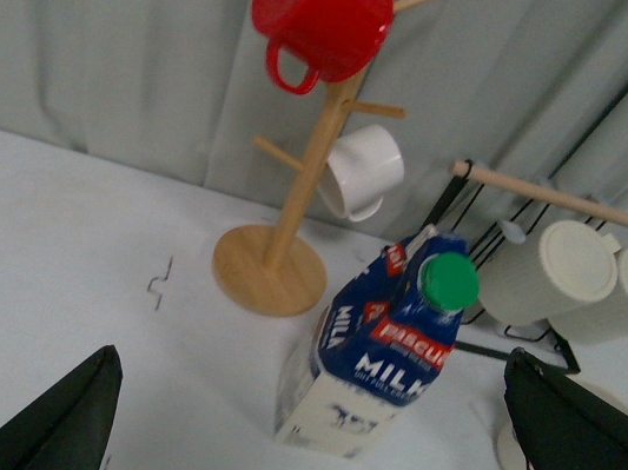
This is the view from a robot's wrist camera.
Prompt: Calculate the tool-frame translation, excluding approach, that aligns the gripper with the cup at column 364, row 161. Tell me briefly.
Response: Go 3 inches to the right and 3 inches down.

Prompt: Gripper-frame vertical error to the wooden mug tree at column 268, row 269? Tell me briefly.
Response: Shift 8 inches down.

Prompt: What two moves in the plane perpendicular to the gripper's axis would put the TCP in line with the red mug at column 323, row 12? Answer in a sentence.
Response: Move the gripper 1 inch to the right and 2 inches up.

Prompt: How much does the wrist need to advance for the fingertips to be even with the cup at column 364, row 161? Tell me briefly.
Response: The cup at column 364, row 161 is 13 inches ahead.

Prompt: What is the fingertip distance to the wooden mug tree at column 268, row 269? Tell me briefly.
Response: Something like 16 inches.

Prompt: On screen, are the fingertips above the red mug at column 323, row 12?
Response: No.

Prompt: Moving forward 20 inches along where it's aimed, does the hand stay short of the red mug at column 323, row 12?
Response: No

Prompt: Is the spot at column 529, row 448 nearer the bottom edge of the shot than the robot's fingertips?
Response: Yes.

